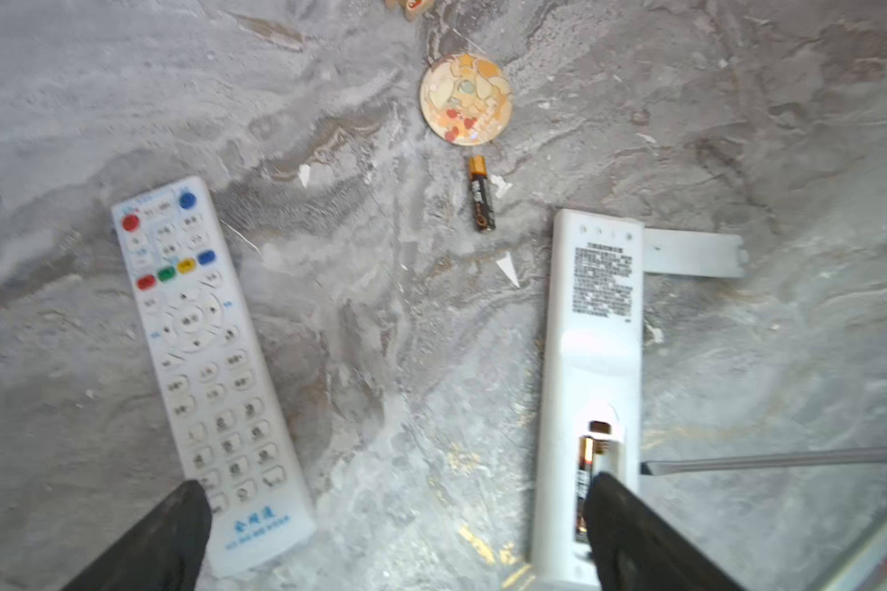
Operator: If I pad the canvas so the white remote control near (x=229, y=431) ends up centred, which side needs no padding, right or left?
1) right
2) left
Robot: 1)
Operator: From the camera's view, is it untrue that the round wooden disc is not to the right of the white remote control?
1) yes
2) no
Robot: 1)
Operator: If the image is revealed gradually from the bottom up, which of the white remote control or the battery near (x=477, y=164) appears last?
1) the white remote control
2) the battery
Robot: 2)
